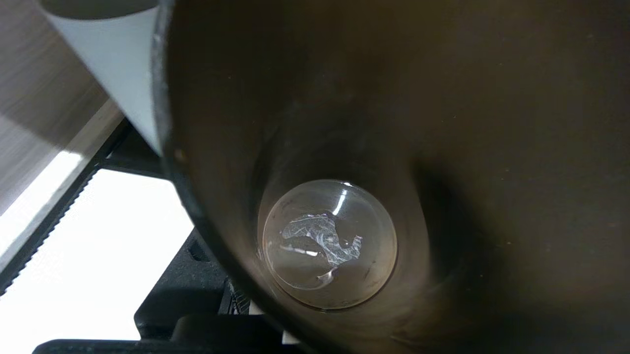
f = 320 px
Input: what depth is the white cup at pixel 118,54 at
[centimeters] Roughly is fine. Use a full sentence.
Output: From the lens, the white cup at pixel 118,54 is about 15 centimetres away.
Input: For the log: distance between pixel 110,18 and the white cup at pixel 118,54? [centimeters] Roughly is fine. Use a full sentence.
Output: Between pixel 110,18 and the white cup at pixel 118,54, the distance is 2 centimetres.
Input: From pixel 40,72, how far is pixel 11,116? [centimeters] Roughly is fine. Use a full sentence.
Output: The 3D distance between pixel 40,72 and pixel 11,116 comes to 4 centimetres.
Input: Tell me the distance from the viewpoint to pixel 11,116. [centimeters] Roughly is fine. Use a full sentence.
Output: Pixel 11,116 is at a depth of 22 centimetres.
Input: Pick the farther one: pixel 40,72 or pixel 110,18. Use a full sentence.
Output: For pixel 40,72 versus pixel 110,18, the deeper object is pixel 40,72.
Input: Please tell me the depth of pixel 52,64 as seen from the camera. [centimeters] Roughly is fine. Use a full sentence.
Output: In this image, the depth of pixel 52,64 is roughly 25 centimetres.
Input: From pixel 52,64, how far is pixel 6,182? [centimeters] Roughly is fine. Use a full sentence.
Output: The distance separating pixel 52,64 and pixel 6,182 is roughly 10 centimetres.
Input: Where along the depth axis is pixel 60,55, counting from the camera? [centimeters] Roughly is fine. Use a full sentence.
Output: Pixel 60,55 sits 25 centimetres from the camera.
